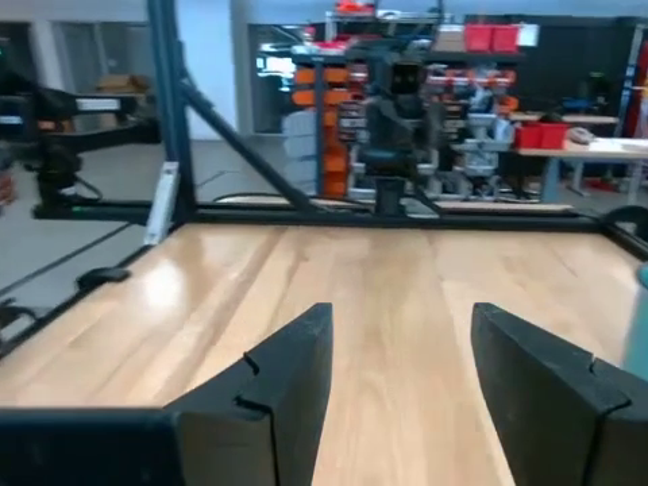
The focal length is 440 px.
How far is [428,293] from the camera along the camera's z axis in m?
0.428

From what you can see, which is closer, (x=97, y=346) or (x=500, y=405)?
(x=500, y=405)

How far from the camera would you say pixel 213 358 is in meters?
0.346

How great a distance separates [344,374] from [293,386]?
0.887 ft

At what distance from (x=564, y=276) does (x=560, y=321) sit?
98mm

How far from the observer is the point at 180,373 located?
0.331 m

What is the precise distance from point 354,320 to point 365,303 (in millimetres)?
32

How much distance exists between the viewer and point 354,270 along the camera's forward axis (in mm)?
474

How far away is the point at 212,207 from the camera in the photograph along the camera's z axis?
643mm

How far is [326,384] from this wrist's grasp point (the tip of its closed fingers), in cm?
2.6

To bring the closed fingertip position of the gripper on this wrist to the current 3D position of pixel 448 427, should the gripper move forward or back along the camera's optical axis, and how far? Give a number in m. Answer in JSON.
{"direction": "forward", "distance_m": 0.170}

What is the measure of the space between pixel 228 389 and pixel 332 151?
2511mm

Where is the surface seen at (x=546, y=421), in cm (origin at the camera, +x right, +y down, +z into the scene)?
(3.7, 3.0, 6.9)

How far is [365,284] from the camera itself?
1.464 feet

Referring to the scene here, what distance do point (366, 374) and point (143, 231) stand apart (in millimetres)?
374

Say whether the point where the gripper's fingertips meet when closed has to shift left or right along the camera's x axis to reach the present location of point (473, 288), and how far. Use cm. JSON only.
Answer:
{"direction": "right", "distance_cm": 13.4}

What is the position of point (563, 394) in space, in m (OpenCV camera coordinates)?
(0.036, 0.023, 0.063)

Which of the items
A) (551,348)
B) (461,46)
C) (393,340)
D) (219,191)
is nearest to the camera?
(551,348)

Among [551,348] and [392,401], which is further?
[392,401]

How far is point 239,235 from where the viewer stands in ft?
1.828

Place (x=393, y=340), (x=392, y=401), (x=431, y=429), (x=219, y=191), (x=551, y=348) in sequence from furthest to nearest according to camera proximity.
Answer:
(x=219, y=191) > (x=393, y=340) > (x=392, y=401) > (x=431, y=429) > (x=551, y=348)

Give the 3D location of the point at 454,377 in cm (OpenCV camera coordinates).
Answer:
(9.8, 10.1, 32.0)

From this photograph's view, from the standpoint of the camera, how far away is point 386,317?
391 millimetres

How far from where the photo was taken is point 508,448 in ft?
0.271

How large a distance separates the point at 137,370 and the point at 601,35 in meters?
3.248

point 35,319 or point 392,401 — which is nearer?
point 392,401

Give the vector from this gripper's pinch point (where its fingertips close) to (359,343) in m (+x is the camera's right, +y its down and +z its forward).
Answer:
(0.011, 0.064, 0.251)
